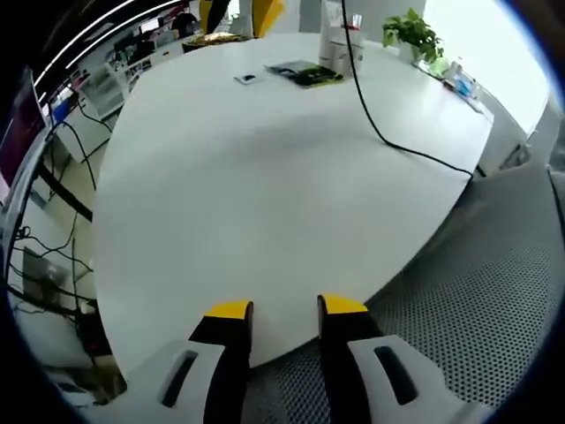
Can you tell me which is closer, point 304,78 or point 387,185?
point 387,185

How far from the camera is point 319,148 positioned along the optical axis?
201 mm

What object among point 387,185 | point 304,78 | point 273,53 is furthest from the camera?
point 273,53

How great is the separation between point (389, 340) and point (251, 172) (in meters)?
0.175

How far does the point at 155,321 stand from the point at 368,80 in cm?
54.9

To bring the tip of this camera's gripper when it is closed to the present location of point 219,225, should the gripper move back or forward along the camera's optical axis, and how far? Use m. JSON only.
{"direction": "forward", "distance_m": 0.030}

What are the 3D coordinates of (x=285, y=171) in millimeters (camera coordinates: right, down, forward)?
(0, -40, 183)

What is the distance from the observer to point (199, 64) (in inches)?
16.04

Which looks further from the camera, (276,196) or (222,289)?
(276,196)

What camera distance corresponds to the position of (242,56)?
0.410 meters

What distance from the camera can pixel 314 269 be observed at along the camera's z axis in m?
0.138

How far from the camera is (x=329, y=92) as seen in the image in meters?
0.275

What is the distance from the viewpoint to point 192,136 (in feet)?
0.703

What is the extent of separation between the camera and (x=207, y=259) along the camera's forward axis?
0.141m

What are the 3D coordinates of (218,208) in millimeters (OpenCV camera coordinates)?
(-61, -3, 162)

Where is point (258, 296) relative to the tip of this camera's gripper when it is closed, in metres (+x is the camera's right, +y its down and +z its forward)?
(-0.018, 0.012, 0.004)

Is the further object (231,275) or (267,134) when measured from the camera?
(267,134)

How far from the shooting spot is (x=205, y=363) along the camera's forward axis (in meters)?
0.045

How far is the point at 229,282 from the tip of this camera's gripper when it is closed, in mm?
41

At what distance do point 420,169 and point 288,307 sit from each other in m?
0.226

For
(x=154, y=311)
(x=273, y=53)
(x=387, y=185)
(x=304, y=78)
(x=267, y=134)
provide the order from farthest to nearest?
(x=273, y=53)
(x=304, y=78)
(x=267, y=134)
(x=387, y=185)
(x=154, y=311)

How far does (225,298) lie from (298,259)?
0.212 ft

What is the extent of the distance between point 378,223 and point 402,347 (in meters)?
0.125

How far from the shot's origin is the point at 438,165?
0.658 ft

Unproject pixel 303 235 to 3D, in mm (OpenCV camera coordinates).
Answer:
(14, 19, 152)

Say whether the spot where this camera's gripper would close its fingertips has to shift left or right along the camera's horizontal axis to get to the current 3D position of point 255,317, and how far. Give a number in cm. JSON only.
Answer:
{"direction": "left", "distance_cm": 2.0}

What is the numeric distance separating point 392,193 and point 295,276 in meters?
0.130
